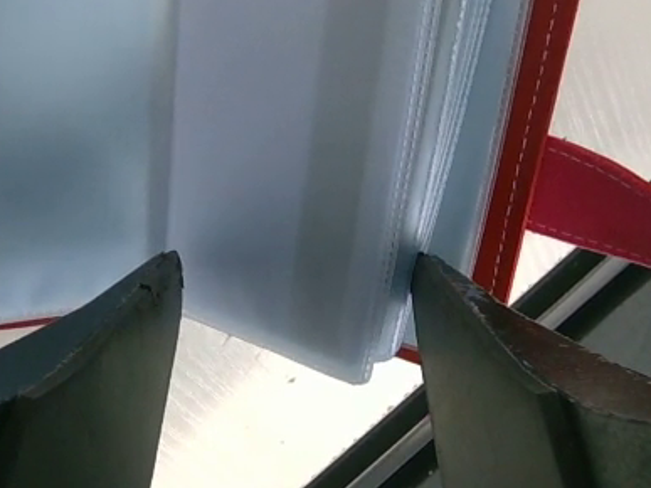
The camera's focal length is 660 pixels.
### Going by the picture, should the wallet be shifted right or left to make it less off-centre?
Right

### Trimming one side off the image so that the wallet is cut out, which side goes, the right or left?
Left

